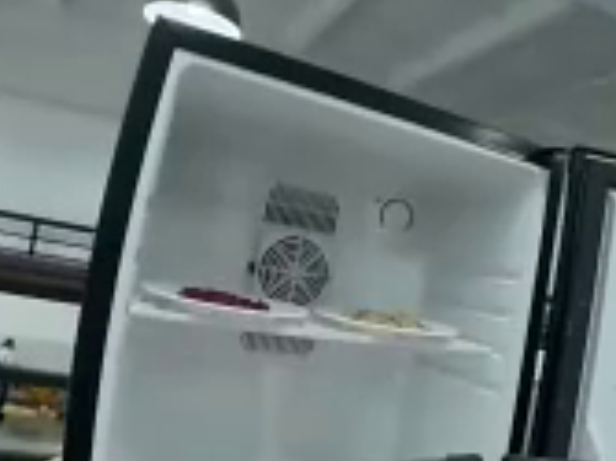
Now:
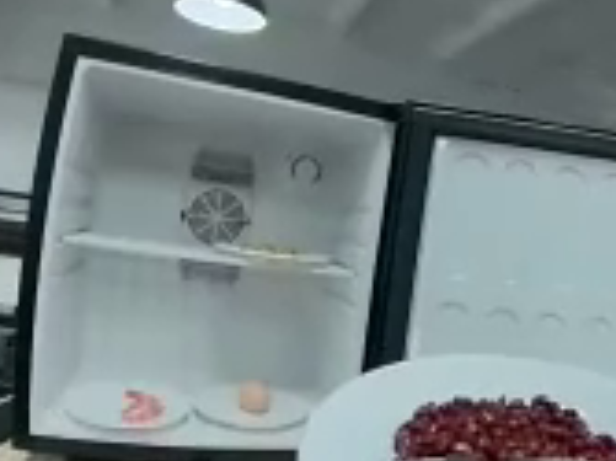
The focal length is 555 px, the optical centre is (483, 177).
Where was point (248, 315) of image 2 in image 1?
[325, 397]
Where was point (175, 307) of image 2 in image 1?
[237, 385]
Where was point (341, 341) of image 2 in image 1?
[468, 429]
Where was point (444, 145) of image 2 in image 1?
out of view
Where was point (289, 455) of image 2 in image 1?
out of view
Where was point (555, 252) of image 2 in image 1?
out of view
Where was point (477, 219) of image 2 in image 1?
out of view
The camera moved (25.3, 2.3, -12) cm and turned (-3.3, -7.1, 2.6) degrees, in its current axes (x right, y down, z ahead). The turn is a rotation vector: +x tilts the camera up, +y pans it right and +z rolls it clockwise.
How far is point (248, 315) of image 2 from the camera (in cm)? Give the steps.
In image 1: (325, 397)
Lens distortion: too large to triangulate
Depth: about 78.9 cm
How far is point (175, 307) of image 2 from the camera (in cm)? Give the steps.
In image 1: (237, 385)
Lens distortion: too large to triangulate
Depth: about 73.9 cm
